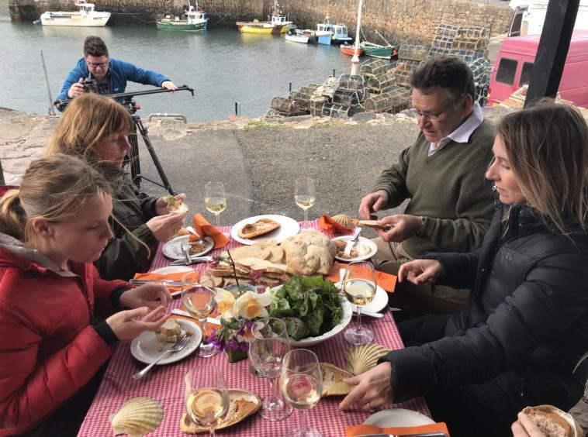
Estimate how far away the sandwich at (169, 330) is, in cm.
176.7
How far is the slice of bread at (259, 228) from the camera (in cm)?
268.9
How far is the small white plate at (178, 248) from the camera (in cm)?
256.2
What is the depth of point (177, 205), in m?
2.900
